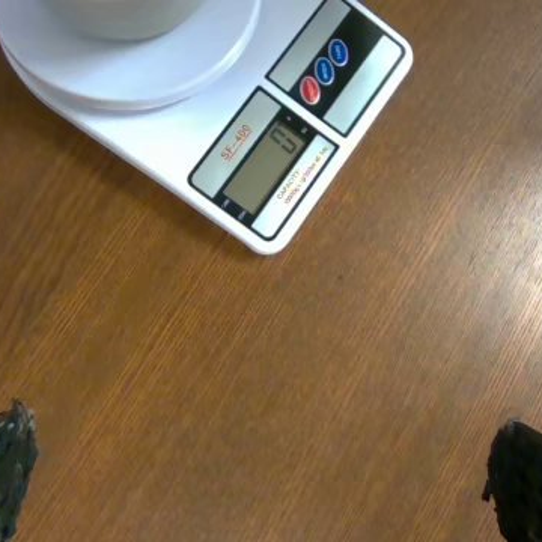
The display is approximately 20 mm in width.
The camera depth at the scale is 264 mm.
Based on the photo, the length of the display is estimated at 50 mm.
